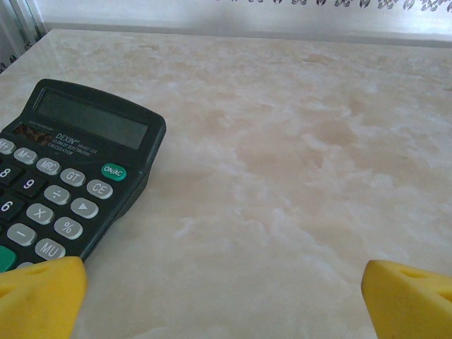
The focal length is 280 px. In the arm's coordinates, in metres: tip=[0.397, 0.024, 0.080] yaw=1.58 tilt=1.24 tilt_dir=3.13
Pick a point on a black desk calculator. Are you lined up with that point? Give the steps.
Black desk calculator: at (79, 150)
Spot straight below the gripper: (215, 331)
Offset right in the picture ≈ -0.096 m
Offset up in the picture ≈ 0.101 m
Picture right, in the arm's axes = (cos(yaw), sin(yaw)) = (cos(1.58), sin(1.58)) = (-0.009, 1.000)
Picture up, in the arm's axes = (-sin(yaw), cos(yaw)) = (-1.000, -0.009)
Move = offset right * picture right + offset up * picture up = -0.096 * (-0.009, 1.000) + 0.101 * (-1.000, -0.009) = (-0.100, -0.097) m
New position = tip + move = (0.397, 0.024) + (-0.100, -0.097) = (0.297, -0.073) m
Length of the move = sqrt((-0.100)^2 + (-0.097)^2) = 0.139 m
Lined up (within 0.02 m)? 0.139 >= 0.02, so no
